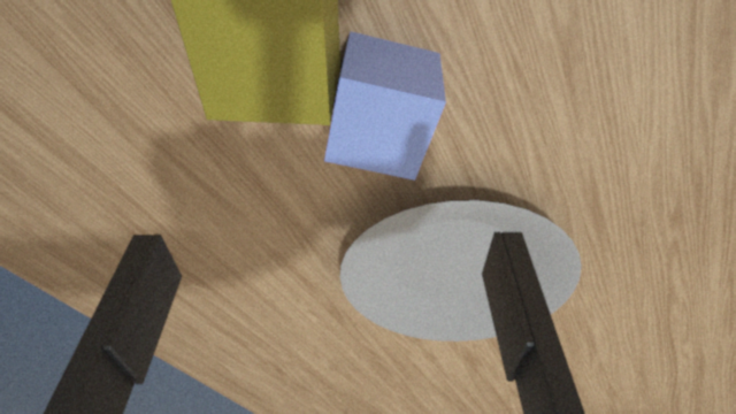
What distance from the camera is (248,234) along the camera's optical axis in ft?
1.108

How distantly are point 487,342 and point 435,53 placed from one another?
312 millimetres

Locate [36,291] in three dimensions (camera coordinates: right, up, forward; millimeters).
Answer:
(-1338, -341, 1743)

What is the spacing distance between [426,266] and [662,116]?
0.610 ft

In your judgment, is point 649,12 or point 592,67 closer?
point 649,12

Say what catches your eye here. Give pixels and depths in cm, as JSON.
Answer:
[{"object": "cube", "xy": [385, 106], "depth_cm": 19.5}, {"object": "plate", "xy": [444, 265], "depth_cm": 34.4}, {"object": "box", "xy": [263, 58], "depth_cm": 18.0}]

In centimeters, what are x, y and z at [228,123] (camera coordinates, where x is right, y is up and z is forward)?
(-8.6, 5.1, 26.5)

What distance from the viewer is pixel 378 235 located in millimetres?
303

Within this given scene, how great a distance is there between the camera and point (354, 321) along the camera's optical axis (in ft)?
1.382

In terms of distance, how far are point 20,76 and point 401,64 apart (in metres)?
0.222

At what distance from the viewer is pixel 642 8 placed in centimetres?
20.4

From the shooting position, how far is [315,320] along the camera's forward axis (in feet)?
1.392

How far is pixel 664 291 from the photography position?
14.05 inches

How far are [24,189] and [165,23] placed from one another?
0.634 feet

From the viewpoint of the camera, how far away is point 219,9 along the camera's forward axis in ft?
0.547

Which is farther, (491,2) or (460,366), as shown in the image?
(460,366)

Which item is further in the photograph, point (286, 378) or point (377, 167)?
point (286, 378)

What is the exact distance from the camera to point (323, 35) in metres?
0.172
